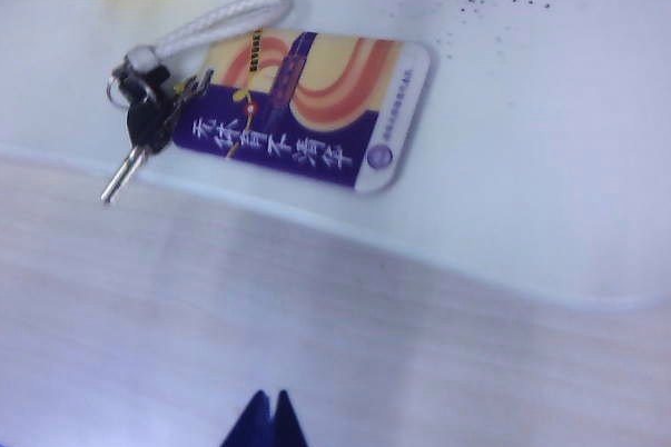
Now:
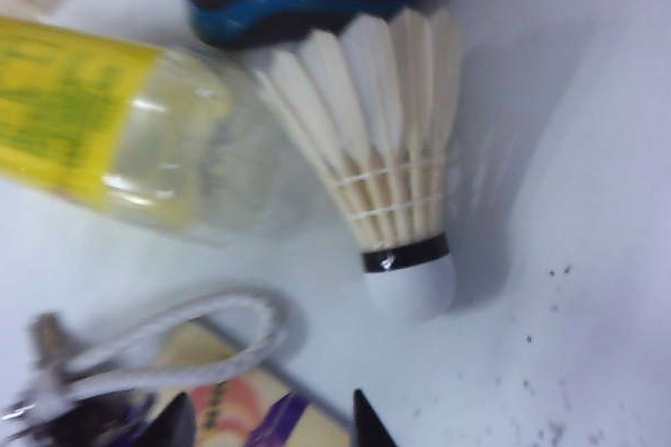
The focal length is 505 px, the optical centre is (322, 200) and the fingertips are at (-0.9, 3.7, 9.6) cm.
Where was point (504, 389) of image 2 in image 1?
out of view
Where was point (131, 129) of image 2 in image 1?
out of view
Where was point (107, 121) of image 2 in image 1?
out of view
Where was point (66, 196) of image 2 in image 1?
out of view
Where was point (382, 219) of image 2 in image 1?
out of view
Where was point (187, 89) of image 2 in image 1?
out of view
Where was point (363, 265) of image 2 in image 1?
out of view
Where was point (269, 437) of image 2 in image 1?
[295, 57]
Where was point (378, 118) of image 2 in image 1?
out of view
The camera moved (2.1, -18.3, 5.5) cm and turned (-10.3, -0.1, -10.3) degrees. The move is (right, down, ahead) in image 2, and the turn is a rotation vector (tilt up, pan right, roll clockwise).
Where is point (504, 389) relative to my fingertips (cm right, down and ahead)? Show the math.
Same point in image 1: out of view, so can't triangulate
Estimated depth ≈ 15.2 cm
Right of the camera = (x - centre x) · depth / focal length = (504 - 322) · 15.2 / 505 = 5.5 cm
Down from the camera = (y - centre y) · depth / focal length = (389 - 200) · 15.2 / 505 = 5.7 cm
Offset = (right, down, depth) - fingertips = (5.5, 5.7, 15.2) - (-0.9, 3.7, 9.6) = (6.4, 2.0, 5.6) cm
Between the fingers? no
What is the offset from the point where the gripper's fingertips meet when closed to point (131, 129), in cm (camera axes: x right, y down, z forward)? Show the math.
Same point in image 1: out of view, so can't triangulate
Estimated depth ≈ 14.3 cm
Right of the camera = (x - centre x) · depth / focal length = (131 - 322) · 14.3 / 505 = -5.4 cm
Down from the camera = (y - centre y) · depth / focal length = (129 - 200) · 14.3 / 505 = -2.0 cm
Offset = (right, down, depth) - fingertips = (-5.4, -2.0, 14.3) - (-0.9, 3.7, 9.6) = (-4.5, -5.7, 4.7) cm
Between the fingers? no
